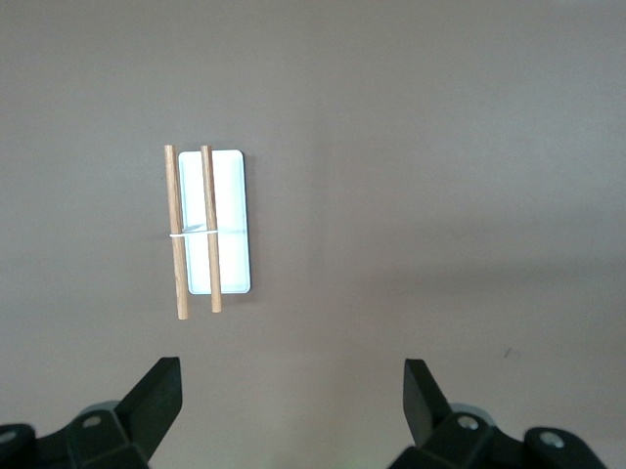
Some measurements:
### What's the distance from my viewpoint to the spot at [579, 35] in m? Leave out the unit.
0.60

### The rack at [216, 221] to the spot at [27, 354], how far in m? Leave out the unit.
0.45

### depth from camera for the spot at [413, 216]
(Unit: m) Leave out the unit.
0.64

